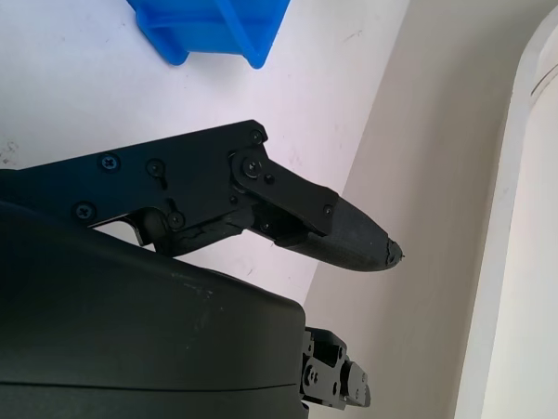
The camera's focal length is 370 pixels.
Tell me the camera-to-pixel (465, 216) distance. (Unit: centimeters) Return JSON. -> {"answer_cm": 51.5}
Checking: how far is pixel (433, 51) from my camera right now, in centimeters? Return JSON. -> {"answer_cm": 65.2}
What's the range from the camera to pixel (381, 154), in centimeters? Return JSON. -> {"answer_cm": 61.7}
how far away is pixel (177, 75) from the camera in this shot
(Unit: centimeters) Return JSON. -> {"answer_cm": 25.5}
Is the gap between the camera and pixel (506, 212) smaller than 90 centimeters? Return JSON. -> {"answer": true}
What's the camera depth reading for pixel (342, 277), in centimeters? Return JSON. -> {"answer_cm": 55.8}
